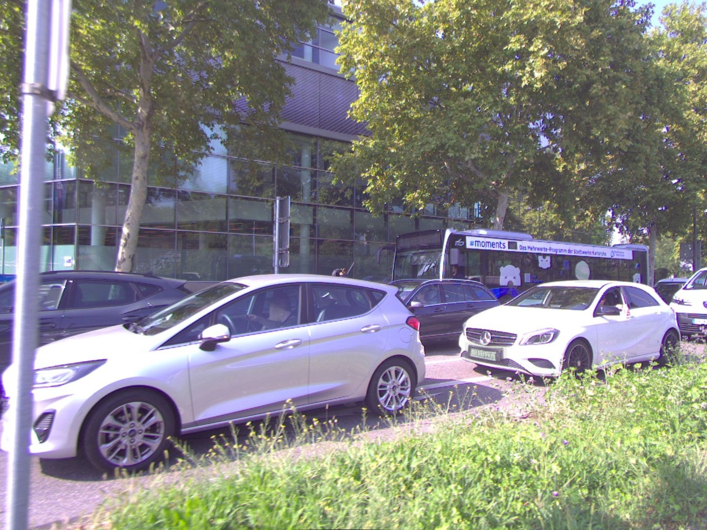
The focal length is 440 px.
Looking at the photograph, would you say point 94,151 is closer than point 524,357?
No

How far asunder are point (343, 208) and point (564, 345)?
26496 mm

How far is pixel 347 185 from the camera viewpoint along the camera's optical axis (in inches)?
710

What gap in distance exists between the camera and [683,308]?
1066cm

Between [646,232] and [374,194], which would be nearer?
[374,194]

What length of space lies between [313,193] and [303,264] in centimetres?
595

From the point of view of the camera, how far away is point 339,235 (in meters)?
38.9

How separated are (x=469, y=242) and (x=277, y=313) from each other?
9774 mm

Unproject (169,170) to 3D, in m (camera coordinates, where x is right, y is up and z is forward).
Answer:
(-6.91, 3.42, 16.24)

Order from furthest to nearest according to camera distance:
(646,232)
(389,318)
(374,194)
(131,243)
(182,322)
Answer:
(646,232) → (374,194) → (131,243) → (389,318) → (182,322)

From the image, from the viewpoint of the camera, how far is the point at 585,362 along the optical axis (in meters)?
6.22

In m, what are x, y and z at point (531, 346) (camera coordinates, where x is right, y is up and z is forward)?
(2.41, -1.06, 5.94)

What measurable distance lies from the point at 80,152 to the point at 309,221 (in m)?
18.6

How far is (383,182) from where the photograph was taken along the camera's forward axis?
2047 centimetres

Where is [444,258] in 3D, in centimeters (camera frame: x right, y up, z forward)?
(262, 17, 1255)

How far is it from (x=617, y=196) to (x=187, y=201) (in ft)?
89.0

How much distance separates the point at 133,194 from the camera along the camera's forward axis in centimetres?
1203

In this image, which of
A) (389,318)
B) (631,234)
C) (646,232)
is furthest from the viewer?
(631,234)

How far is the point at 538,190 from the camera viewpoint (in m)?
23.3

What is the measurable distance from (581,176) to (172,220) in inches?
926

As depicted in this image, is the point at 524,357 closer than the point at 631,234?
Yes

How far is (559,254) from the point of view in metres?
15.4

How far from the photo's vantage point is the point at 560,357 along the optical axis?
233 inches
